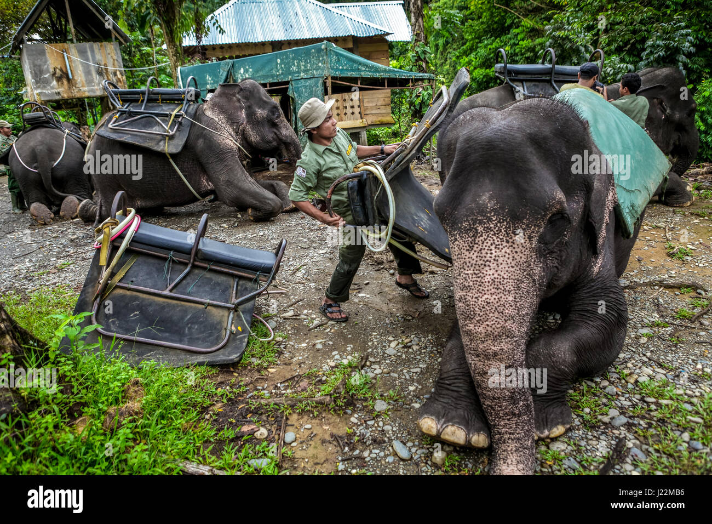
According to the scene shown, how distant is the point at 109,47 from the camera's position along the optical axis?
13422mm

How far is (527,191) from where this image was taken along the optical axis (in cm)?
200

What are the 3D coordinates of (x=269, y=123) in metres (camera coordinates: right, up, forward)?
(-1.41, 2.25, 7.28)

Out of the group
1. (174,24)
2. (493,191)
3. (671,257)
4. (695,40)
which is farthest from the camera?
(174,24)

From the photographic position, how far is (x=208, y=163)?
675 cm

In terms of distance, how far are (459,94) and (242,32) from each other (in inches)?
727

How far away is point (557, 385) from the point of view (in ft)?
8.01

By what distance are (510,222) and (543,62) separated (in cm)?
501

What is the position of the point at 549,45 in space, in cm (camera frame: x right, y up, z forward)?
(480, 539, 1115)

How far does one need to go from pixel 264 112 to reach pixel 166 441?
19.2 feet

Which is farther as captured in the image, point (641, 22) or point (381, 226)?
point (641, 22)

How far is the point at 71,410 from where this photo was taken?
2.49m

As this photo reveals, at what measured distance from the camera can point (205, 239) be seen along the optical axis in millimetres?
3779

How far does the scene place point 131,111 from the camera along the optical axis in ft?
21.8

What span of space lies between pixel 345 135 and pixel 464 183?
2.16 meters

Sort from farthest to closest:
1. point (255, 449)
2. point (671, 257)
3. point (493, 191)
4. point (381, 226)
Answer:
point (671, 257) → point (381, 226) → point (255, 449) → point (493, 191)

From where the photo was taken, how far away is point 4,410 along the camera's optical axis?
218 centimetres

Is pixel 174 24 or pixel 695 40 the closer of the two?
pixel 695 40

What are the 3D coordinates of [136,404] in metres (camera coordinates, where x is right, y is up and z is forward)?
(-1.27, -0.82, 2.59)

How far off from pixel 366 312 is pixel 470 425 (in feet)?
6.21

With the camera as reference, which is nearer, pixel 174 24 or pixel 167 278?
pixel 167 278

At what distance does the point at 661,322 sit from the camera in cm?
351
